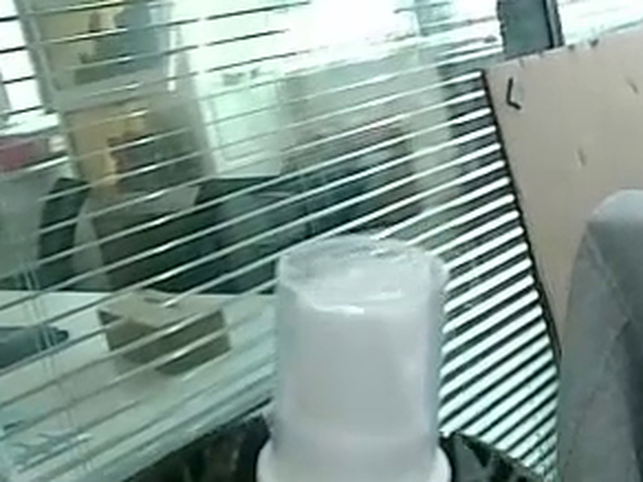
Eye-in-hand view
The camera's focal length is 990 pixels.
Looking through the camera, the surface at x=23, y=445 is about 80.5 centimetres away.
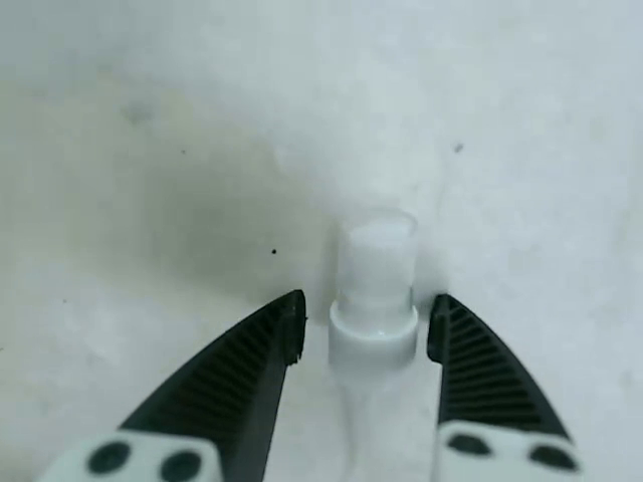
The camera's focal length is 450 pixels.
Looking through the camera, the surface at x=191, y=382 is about 9.5 centimetres away.
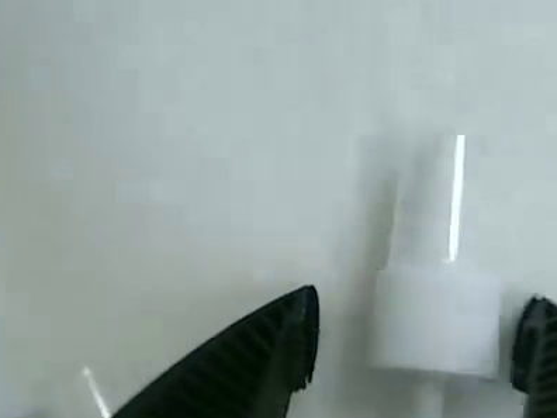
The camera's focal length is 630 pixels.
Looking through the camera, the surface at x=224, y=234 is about 14.1 centimetres away.
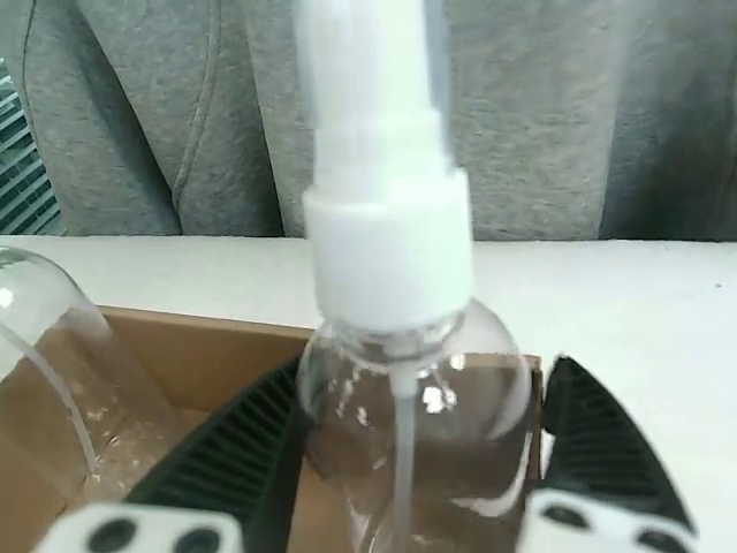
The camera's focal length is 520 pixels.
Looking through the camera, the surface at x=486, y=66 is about 23.3 centimetres away.
